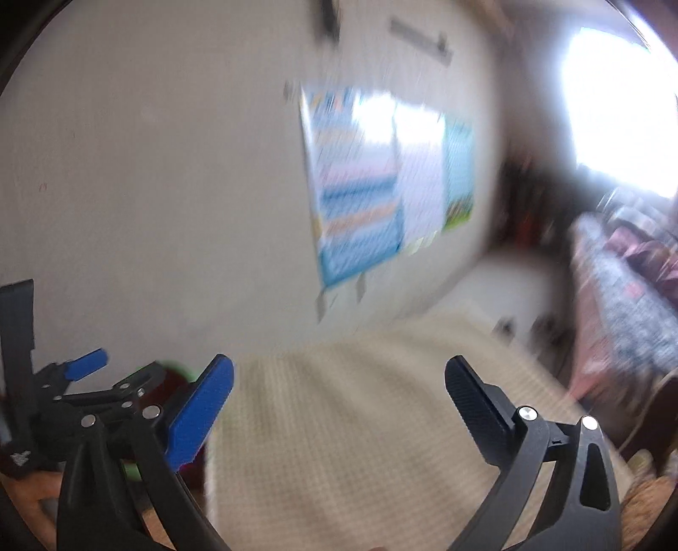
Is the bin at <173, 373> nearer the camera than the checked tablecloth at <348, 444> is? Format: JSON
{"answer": false}
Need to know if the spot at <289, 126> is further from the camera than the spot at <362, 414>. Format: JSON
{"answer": true}
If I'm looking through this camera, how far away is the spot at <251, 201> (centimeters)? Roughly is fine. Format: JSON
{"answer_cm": 55}
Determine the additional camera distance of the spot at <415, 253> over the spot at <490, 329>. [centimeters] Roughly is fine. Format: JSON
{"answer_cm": 64}
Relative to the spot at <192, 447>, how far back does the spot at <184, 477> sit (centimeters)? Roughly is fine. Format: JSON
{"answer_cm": 17}
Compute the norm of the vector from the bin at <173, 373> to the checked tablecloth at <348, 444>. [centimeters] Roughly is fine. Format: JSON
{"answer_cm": 32}
